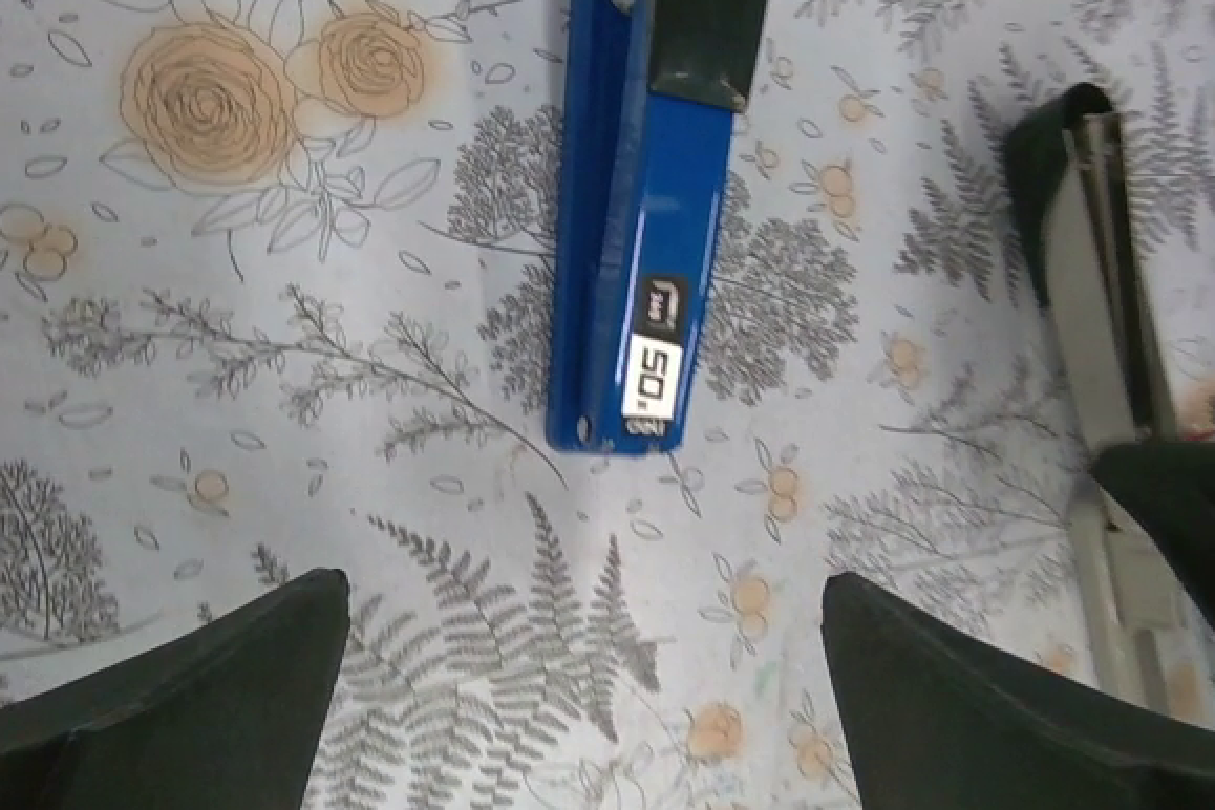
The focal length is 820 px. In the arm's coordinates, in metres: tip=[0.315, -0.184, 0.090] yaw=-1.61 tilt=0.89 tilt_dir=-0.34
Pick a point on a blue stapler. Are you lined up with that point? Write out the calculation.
Blue stapler: at (659, 59)
Where the gripper would land, going straight down: (484, 540)
Gap right in the picture ~ 0.028 m
Gap up in the picture ~ 0.111 m
Picture right, in the arm's axes = (cos(yaw), sin(yaw)) = (cos(-1.61), sin(-1.61)) = (-0.039, -0.999)
Picture up, in the arm's axes = (-sin(yaw), cos(yaw)) = (0.999, -0.039)
Move = gap right * picture right + gap up * picture up = 0.028 * (-0.039, -0.999) + 0.111 * (0.999, -0.039) = (0.110, -0.032) m
Goal = tip + move = (0.315, -0.184) + (0.110, -0.032) = (0.425, -0.216) m
Distance to move = sqrt(0.110**2 + (-0.032)**2) = 0.115 m
Lined up (within 0.02 m)? 0.115 >= 0.02, so no
